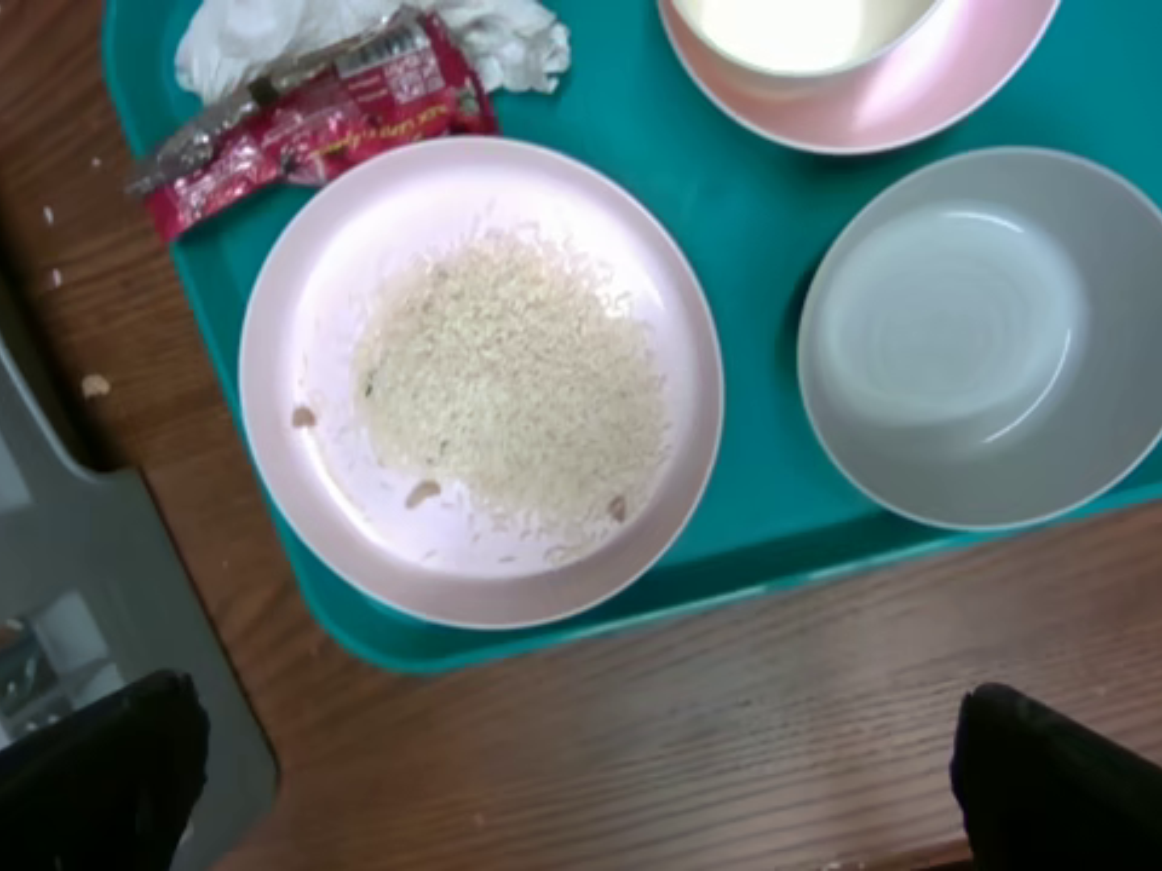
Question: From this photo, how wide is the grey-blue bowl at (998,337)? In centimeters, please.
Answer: 12.0 cm

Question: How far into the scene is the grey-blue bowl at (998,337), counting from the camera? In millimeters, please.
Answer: 285 mm

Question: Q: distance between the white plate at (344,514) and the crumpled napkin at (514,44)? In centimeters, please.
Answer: 19.2 cm

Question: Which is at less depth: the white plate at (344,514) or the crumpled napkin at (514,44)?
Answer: The crumpled napkin

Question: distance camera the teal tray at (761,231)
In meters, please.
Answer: 0.291 m

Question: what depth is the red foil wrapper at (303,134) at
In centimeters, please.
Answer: 27.9 cm

